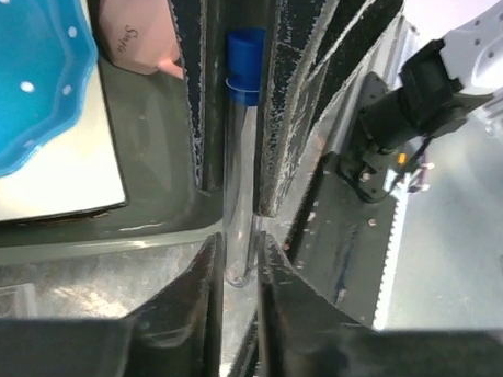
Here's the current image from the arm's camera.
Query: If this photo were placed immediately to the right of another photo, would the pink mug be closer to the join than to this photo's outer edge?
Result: yes
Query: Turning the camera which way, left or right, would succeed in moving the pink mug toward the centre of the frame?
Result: left
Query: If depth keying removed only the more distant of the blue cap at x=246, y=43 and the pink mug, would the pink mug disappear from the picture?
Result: yes
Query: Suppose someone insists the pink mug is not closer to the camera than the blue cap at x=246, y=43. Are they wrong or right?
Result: right
